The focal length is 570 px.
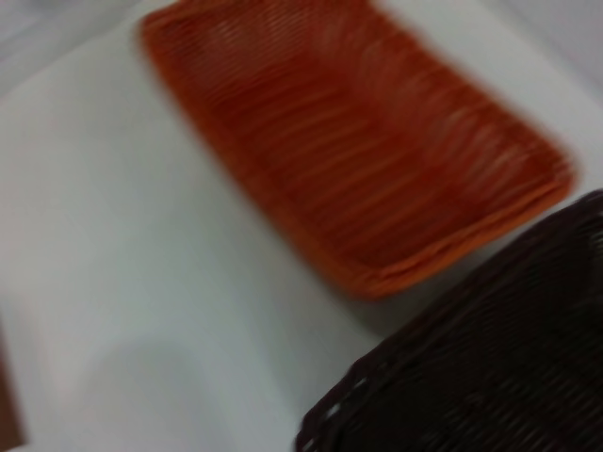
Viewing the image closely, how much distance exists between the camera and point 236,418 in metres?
0.358

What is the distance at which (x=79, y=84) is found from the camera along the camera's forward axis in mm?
517

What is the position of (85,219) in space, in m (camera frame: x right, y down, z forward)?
(-0.168, -0.006, 0.434)

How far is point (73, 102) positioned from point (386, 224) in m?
0.295

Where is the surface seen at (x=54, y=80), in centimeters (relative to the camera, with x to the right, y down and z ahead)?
(-22.7, -13.2, 51.7)

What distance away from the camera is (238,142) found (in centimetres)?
47.7

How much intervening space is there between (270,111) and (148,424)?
10.80 inches

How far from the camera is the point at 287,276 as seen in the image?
0.417 m

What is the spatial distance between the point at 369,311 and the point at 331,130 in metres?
0.170

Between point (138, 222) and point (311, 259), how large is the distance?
0.172 metres

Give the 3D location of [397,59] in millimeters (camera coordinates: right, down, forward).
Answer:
(74, -140, 477)

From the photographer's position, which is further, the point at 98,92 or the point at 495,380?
the point at 98,92

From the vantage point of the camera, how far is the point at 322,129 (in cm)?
49.2

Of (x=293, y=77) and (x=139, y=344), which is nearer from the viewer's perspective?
(x=139, y=344)

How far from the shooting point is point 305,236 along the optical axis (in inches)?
13.16

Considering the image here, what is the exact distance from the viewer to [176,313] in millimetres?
396

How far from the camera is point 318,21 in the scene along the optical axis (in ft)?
1.705

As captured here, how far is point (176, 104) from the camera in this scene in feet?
1.334

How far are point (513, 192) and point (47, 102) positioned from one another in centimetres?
39.4

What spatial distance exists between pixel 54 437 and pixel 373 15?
0.394 meters
